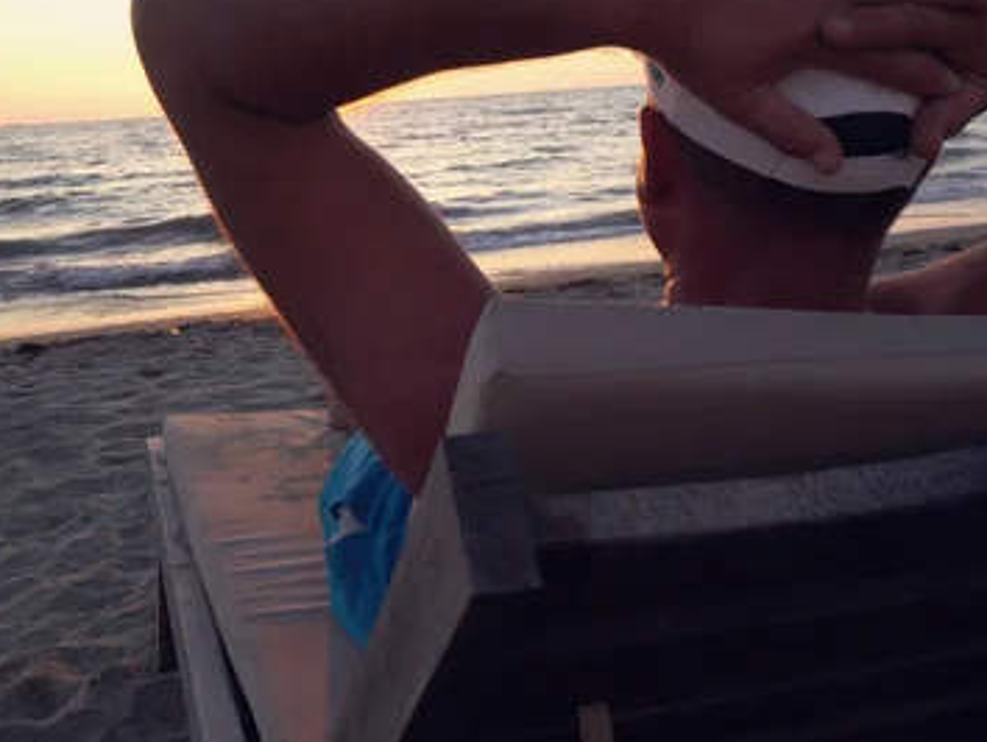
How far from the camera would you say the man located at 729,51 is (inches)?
Maybe 40.8 inches.

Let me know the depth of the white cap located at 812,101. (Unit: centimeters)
Somewhere near 107.6 centimeters.

